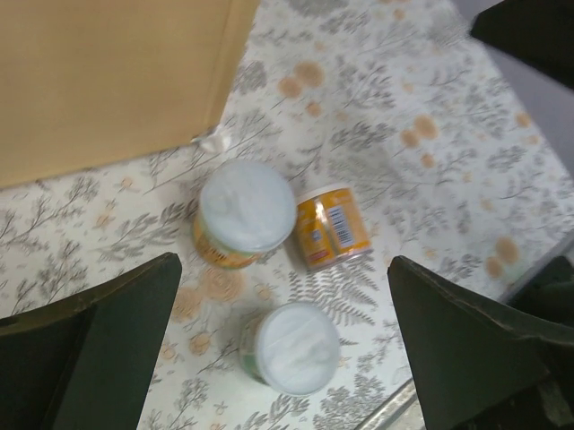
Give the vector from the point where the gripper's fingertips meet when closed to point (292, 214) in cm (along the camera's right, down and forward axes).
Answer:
(0.6, -2.3, 12.9)

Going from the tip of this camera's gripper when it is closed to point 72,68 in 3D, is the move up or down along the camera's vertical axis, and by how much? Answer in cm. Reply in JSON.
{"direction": "up", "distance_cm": 10.6}

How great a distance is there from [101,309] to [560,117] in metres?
0.758

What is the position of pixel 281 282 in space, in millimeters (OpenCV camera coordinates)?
(-9, 62, 346)

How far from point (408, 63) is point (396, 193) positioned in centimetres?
23.1

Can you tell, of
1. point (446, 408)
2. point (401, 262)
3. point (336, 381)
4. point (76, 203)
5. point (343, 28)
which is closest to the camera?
point (446, 408)

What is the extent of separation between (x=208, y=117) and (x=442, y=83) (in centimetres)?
40.1

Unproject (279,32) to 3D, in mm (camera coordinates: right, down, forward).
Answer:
(-14, -245, 452)

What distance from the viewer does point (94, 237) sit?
0.300m

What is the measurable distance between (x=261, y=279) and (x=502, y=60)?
1.949ft

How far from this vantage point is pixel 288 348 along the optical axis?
0.850ft

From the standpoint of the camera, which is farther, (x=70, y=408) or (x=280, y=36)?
(x=280, y=36)

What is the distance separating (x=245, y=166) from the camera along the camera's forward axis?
0.275 m

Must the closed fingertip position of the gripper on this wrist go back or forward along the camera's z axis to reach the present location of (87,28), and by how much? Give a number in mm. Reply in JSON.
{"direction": "forward", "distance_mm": 29}

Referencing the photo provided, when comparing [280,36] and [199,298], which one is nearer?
[199,298]

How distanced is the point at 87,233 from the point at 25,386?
0.861ft

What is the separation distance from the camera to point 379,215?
0.415 metres

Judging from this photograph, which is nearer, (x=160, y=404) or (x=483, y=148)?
(x=160, y=404)

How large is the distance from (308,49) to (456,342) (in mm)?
454

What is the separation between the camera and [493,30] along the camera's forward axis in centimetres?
18.8

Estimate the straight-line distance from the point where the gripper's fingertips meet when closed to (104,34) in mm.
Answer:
157

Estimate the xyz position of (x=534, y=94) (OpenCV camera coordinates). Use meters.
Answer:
(0.432, -0.221, 0.607)

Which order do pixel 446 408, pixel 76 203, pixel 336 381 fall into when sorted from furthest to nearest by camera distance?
pixel 336 381 > pixel 76 203 > pixel 446 408

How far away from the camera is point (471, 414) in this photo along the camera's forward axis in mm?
80

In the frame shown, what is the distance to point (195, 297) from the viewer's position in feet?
1.029

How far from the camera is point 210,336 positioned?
0.308m

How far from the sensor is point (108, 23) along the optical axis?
18.1cm
